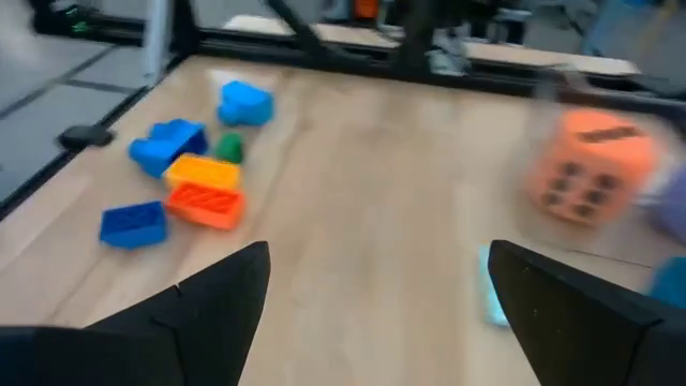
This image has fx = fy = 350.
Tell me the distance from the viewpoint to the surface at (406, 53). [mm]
506
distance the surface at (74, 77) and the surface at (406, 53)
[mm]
2369
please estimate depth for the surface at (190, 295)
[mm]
69
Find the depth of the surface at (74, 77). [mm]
2065
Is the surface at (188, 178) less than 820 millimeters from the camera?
yep
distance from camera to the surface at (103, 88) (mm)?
1996
